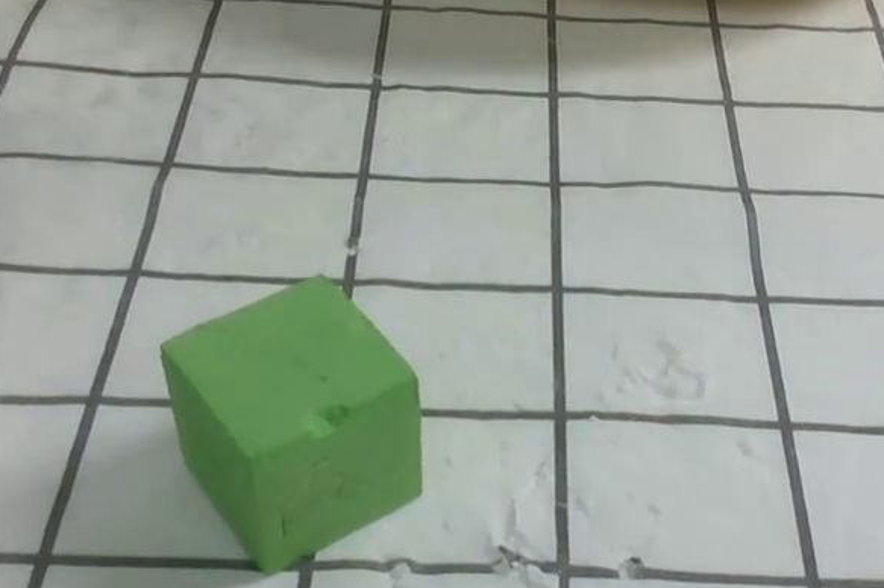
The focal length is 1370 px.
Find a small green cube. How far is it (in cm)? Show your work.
Position in the image: (290, 381)
Edges: (245, 308), (356, 529)
Size in pixels = √((356 − 245)² + (529 − 308)²) = 247 px
Real size ≈ 4.6 cm
Depth = focal length × real size / size in pixels = 1370 × 4.6 / 247 = 25.5 cm
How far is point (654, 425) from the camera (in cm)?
28.7
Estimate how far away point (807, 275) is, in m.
0.32
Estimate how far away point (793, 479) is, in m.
0.28
